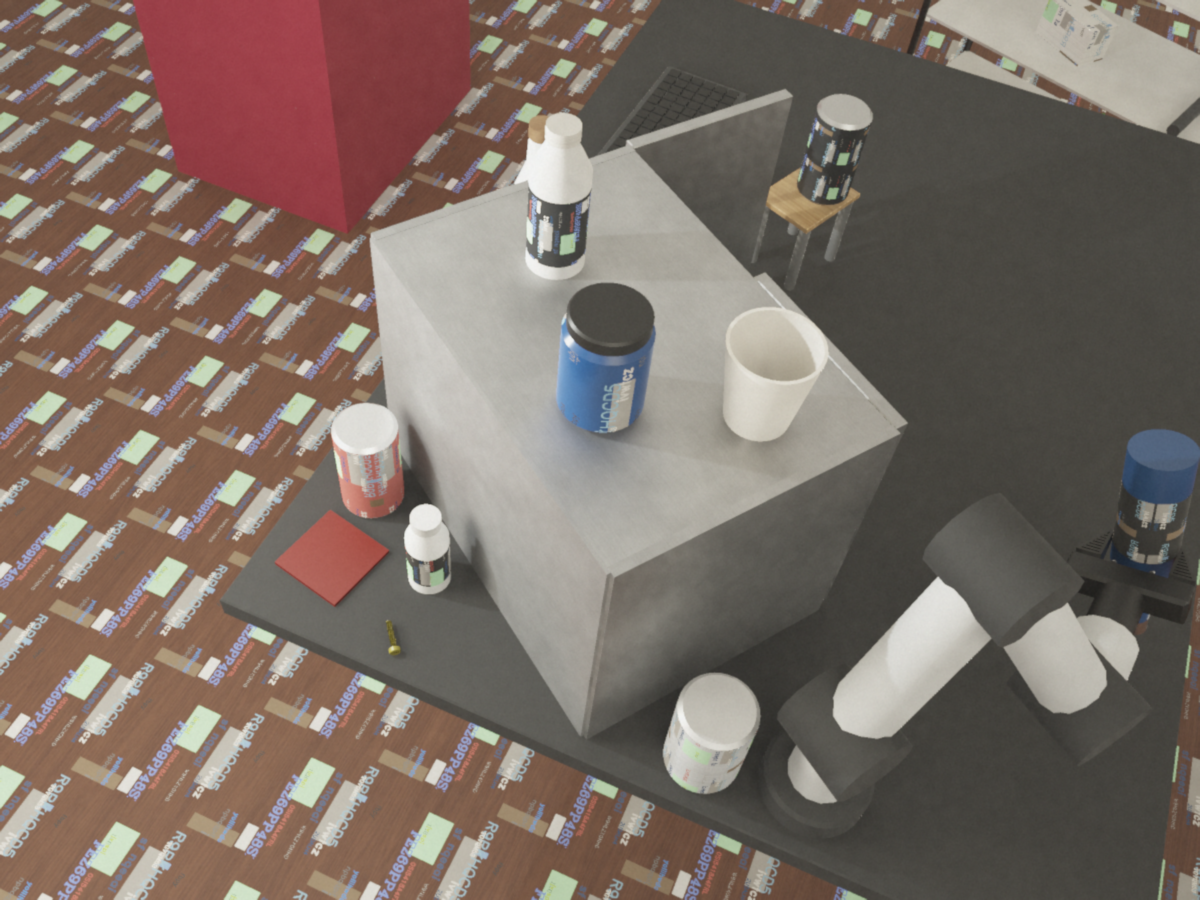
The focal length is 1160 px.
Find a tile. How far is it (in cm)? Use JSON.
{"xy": [332, 558], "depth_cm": 121.0}
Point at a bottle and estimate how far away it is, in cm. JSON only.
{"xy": [1154, 502], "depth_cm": 105.6}
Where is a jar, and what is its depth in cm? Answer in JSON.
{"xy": [605, 356], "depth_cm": 88.4}
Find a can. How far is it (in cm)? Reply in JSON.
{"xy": [834, 149], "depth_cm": 137.4}
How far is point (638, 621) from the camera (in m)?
0.968
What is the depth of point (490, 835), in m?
1.764
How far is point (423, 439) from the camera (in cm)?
119.2
